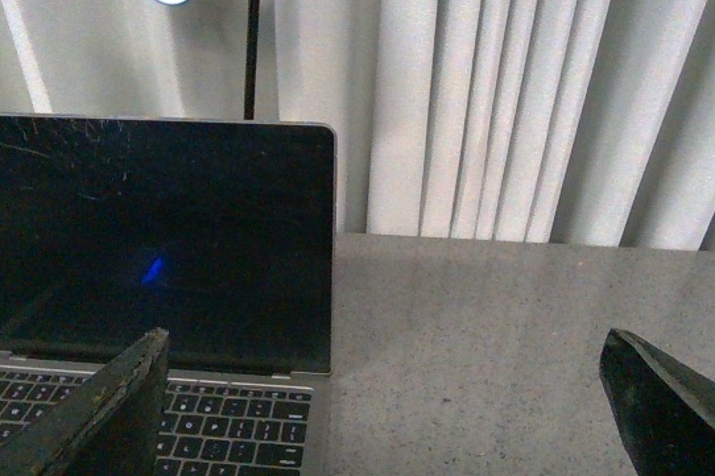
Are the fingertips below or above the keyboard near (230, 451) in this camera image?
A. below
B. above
B
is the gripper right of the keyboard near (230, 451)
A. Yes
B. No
A
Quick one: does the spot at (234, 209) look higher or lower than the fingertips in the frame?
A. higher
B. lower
A
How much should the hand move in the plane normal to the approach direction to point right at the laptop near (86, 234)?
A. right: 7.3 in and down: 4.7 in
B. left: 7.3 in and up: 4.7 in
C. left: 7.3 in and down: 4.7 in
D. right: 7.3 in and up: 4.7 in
C
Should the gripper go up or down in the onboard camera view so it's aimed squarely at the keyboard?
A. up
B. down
B
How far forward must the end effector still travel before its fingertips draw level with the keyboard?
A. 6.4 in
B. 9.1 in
A
